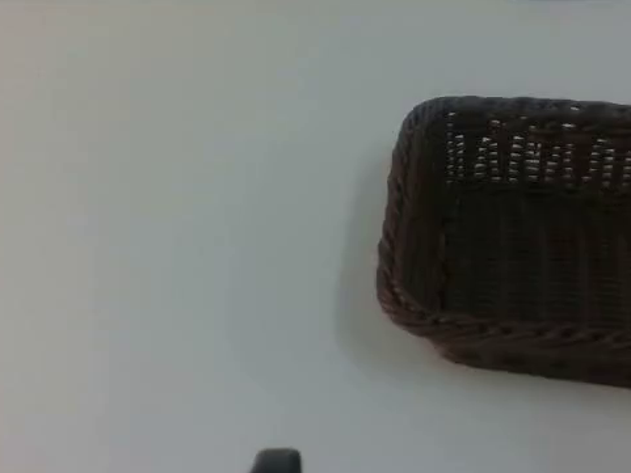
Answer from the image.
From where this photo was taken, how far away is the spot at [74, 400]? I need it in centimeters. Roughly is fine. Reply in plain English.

The spot at [74, 400] is at a depth of 45 cm.

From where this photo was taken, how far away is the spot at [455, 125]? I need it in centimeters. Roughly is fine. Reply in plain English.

The spot at [455, 125] is at a depth of 53 cm.

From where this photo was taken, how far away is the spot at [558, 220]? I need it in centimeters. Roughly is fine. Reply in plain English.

The spot at [558, 220] is at a depth of 54 cm.

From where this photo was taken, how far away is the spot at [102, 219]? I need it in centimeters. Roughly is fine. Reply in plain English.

The spot at [102, 219] is at a depth of 55 cm.

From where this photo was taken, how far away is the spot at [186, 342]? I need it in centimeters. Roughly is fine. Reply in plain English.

The spot at [186, 342] is at a depth of 48 cm.

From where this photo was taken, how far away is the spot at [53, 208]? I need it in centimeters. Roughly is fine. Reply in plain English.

The spot at [53, 208] is at a depth of 56 cm.

